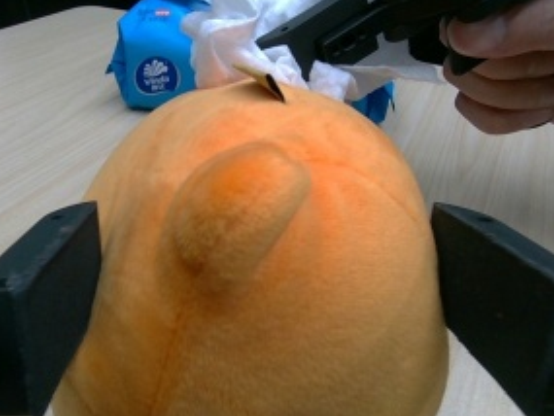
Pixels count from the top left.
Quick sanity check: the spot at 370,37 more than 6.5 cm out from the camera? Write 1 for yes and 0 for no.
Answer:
1
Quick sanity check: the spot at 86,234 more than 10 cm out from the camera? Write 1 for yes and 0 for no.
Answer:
0
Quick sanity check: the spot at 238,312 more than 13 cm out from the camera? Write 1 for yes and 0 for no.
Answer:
0
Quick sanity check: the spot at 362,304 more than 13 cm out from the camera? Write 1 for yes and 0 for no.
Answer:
0
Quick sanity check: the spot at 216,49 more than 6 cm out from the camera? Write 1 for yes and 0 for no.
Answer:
1
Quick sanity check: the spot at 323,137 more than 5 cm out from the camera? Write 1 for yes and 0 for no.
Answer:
1
